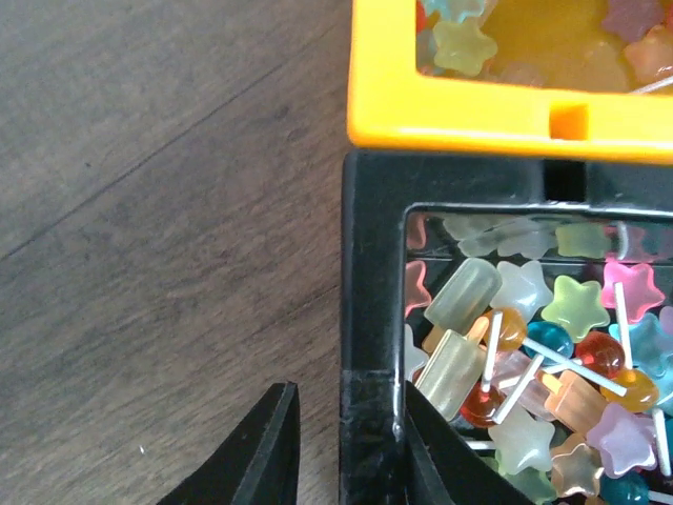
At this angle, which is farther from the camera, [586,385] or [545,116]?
[586,385]

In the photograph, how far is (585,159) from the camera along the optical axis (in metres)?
0.070

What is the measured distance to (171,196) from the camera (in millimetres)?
139

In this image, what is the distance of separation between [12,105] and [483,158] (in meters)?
0.157

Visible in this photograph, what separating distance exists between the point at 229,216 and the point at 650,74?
0.159 metres

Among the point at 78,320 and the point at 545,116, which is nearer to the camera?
the point at 545,116

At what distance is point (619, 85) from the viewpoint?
5.83 inches

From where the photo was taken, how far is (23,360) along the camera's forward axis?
0.434 ft

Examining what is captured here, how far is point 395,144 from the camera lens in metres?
0.066

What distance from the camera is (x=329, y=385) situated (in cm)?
13.8

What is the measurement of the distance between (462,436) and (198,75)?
151 mm

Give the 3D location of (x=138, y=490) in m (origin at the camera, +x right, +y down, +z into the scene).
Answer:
(-0.065, 0.076, 0.132)

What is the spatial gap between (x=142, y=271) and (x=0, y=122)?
0.230 feet

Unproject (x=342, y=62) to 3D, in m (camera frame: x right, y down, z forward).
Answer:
(0.000, -0.069, 0.147)

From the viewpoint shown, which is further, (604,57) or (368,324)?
(604,57)

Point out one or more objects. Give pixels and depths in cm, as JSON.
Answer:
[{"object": "candies", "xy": [547, 348], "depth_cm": 13.2}]

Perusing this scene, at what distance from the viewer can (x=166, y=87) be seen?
0.142 m

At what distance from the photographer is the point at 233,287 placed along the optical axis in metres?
0.138
